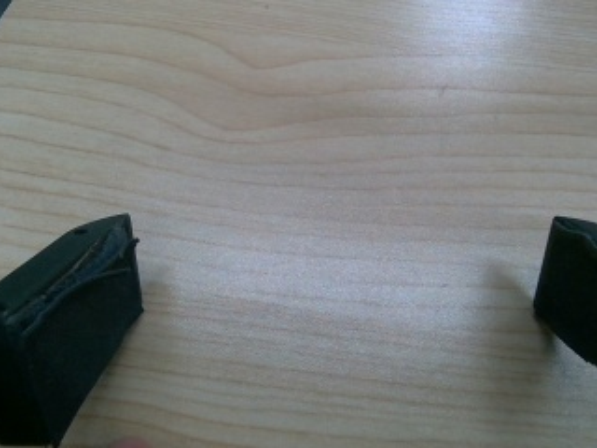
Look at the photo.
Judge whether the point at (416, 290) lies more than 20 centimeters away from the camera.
nope

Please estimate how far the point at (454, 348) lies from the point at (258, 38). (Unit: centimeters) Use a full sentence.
A straight line from the point at (454, 348) to the point at (258, 38) would be 10.9 centimeters long.

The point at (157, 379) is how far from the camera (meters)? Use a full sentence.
Looking through the camera, the point at (157, 379) is about 0.089 meters away.

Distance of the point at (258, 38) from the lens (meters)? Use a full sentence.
Looking through the camera, the point at (258, 38) is about 0.132 meters away.

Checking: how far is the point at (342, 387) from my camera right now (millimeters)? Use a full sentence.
In this image, the depth of the point at (342, 387) is roughly 88 millimeters.

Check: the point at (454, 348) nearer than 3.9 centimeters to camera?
nope

